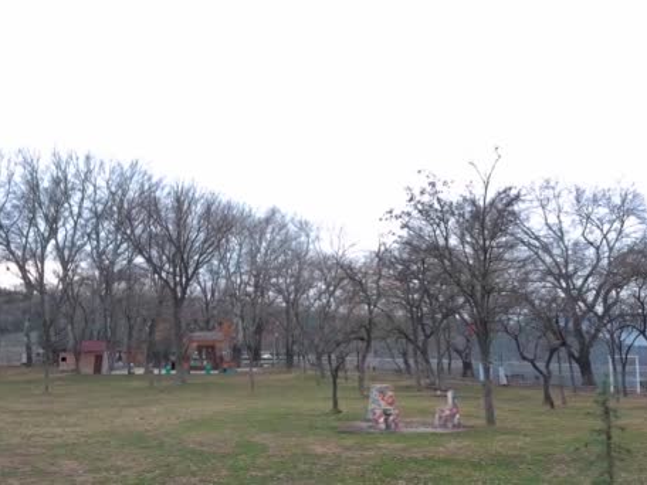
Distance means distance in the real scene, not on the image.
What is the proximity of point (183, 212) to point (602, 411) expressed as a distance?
3842 centimetres

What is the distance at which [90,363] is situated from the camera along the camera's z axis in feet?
185

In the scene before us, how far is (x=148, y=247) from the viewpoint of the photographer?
45.0 metres

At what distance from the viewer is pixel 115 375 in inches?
2101

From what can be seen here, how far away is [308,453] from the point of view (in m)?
14.9

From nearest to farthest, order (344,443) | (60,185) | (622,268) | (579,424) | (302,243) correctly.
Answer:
(344,443)
(579,424)
(622,268)
(60,185)
(302,243)

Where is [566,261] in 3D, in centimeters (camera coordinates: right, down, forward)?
(1380, 109, 4241)

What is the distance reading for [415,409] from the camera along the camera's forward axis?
26811 millimetres

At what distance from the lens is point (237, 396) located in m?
34.1

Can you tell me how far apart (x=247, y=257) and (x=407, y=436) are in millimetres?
45222

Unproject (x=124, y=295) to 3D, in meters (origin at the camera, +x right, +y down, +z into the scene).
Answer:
(-16.06, 4.30, 62.08)

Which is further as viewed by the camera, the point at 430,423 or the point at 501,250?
the point at 501,250

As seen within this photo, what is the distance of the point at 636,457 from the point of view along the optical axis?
1406 cm

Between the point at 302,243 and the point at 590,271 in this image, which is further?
the point at 302,243

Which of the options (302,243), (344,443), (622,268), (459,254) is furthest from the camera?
(302,243)

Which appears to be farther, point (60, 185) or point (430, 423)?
point (60, 185)

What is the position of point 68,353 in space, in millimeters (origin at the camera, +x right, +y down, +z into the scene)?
(-19460, 8528, 59082)

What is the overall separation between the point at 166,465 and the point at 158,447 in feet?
8.68

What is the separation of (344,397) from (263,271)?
27971mm

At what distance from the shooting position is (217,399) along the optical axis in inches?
1269

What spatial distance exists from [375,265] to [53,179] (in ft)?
76.4

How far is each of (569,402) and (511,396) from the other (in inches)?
170

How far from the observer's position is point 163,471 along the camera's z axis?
1274cm
